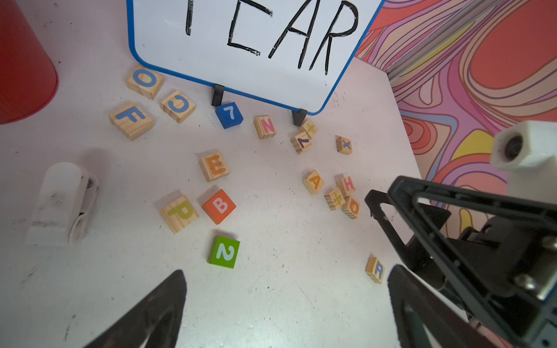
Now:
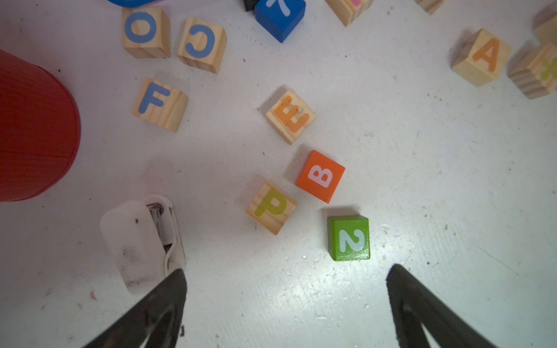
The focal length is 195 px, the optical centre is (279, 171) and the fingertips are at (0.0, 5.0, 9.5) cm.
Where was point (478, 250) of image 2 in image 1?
[297, 286]
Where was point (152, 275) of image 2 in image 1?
[64, 223]
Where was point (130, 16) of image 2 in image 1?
[141, 69]
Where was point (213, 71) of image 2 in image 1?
[178, 121]
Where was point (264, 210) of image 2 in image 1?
[175, 213]
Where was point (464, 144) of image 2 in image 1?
[300, 221]
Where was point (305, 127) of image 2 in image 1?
[221, 175]
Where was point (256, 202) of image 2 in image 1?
[171, 205]
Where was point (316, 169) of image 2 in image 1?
[219, 200]
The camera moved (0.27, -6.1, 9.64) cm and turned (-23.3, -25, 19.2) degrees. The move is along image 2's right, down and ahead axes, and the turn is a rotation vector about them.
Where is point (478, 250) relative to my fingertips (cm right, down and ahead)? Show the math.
Same point in image 1: (297, 286)
Lens distortion: small, but non-square pixels can throw off triangulation
Estimated depth ≈ 16.9 cm
Right of the camera ≈ 17.3 cm
Down from the camera ≈ 6.5 cm
From the fingertips = (right, down, depth) - fingertips = (17.3, 6.5, 16.9) - (0.0, 5.0, 9.5) = (17.3, 1.5, 7.4) cm
Would closing now pinch that exact spot? no
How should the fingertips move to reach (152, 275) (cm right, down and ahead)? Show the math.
Same point in image 1: (64, 223)
Lens distortion: small
With the camera's turn undone = (64, 223) rotated by (23.3, 25, -19.2) degrees = (211, 175)
Shift in y = 175 - 275 = -100 px
Pixels from centre = 175 - 171 = 4 px
Depth = (focal length · move down - pixels from centre · move ahead) / shift = (195 · (-6.1) - 4 · 9.64) / (-100) = (-1189.5 - 38.56) / (-100) = -1228.06 / (-100) = 12.3 cm
Right of the camera ≈ -8.0 cm
Down from the camera ≈ 6.2 cm
From the fingertips = (right, down, depth) - fingertips = (-8.0, 6.2, 12.3) - (0.0, 5.0, 9.5) = (-8.0, 1.2, 2.8) cm
Would closing now pinch that exact spot? no
